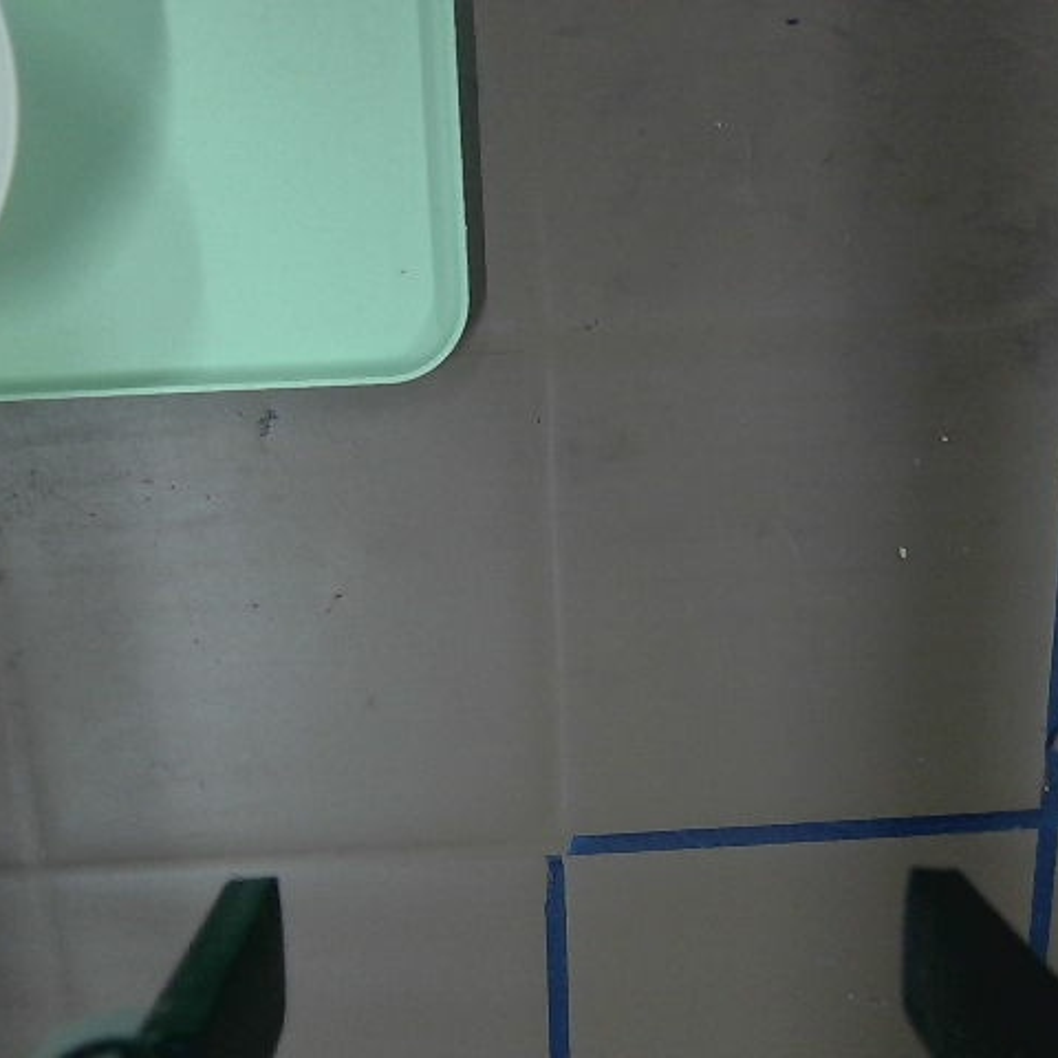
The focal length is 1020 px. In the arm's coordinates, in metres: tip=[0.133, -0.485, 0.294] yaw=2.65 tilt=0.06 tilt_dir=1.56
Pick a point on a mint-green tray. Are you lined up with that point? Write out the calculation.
Mint-green tray: pixel (234, 214)
Going straight down, the gripper lands at: (526, 560)
Offset right in the image ≈ -0.115 m
Offset up in the image ≈ 0.147 m
Image right, in the arm's axes = (cos(yaw), sin(yaw)) = (cos(2.65), sin(2.65)) = (-0.882, 0.472)
Image up, in the arm's axes = (-sin(yaw), cos(yaw)) = (-0.472, -0.882)
Move = offset right * image right + offset up * image up = -0.115 * (-0.882, 0.472) + 0.147 * (-0.472, -0.882) = (0.032, -0.184) m
Goal = tip + move = (0.133, -0.485) + (0.032, -0.184) = (0.165, -0.669) m
Distance to move = sqrt(0.032^2 + (-0.184)^2) = 0.187 m
Lined up (within 0.02 m)? 0.187 >= 0.02, so no
